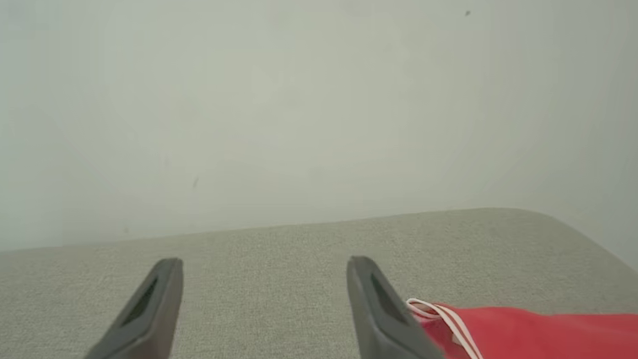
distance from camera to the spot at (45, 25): 48.1 cm
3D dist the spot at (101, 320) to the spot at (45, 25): 38.2 cm
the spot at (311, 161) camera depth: 59.5 cm
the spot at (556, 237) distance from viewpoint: 44.6 cm
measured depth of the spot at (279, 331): 28.9 cm
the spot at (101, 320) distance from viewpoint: 29.6 cm
